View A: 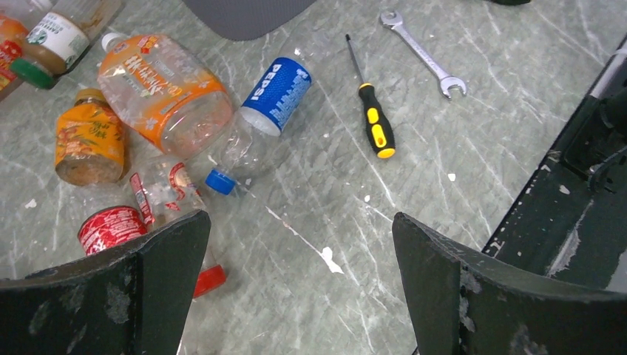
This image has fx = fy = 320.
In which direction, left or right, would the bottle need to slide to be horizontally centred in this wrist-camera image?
right

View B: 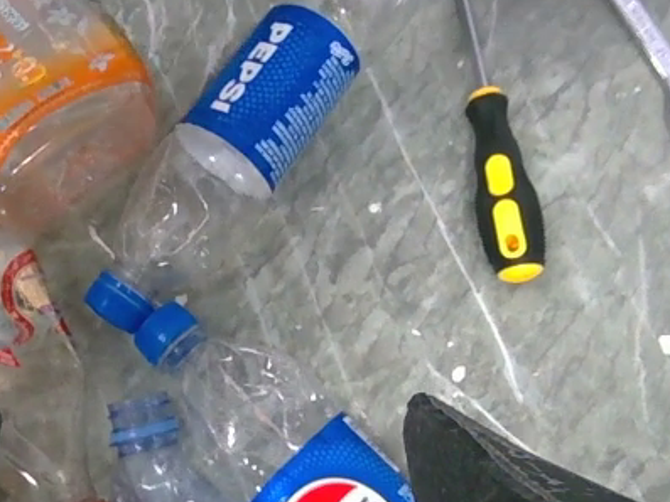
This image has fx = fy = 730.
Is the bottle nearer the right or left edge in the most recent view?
left

